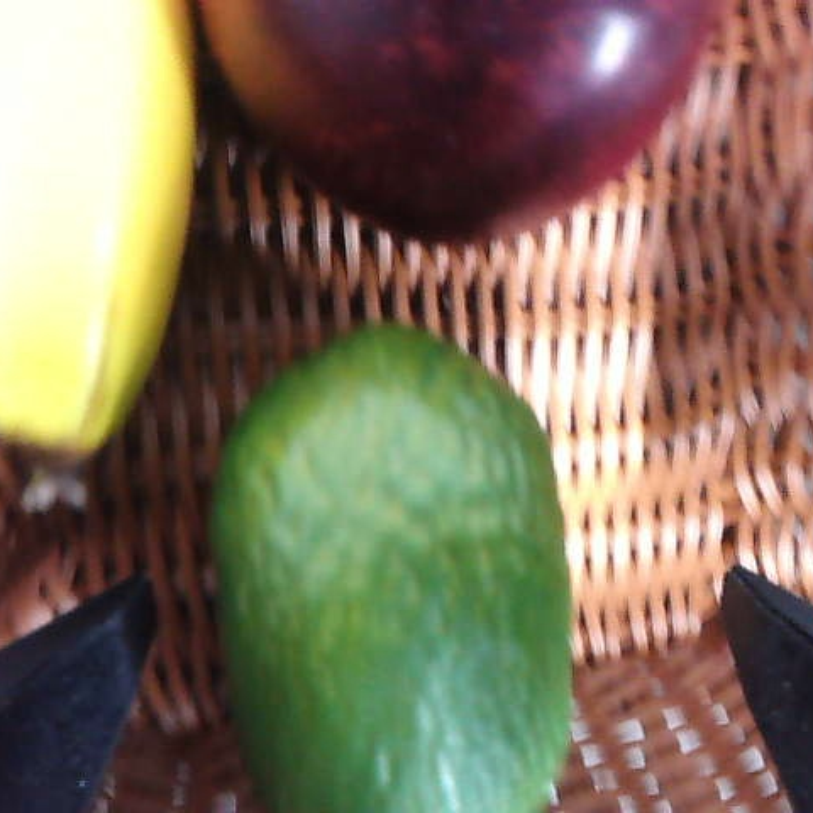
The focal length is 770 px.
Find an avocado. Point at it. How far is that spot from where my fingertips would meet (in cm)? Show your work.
Where the fingertips would meet: pixel (447, 591), depth ≈ 12.3 cm
Avocado: pixel (392, 578), depth ≈ 10.0 cm
Ahead = object depth - fingertip depth = 10.0 - 12.3 = -2.3 cm
Right of the fingertips ≈ -0.7 cm
Down from the fingertips ≈ -0.7 cm
Total distance = √(ahead² + right² + down²) = √((-2.3)² + (-0.7)² + (-0.7)²) = 2.5 cm
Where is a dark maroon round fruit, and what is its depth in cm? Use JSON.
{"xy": [454, 94], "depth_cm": 8.8}
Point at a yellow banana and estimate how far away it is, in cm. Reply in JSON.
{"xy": [41, 204], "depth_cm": 9.9}
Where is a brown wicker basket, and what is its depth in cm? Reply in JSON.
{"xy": [683, 425], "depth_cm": 16.1}
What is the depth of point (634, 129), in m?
0.098
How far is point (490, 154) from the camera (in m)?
0.095
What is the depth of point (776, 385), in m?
0.147
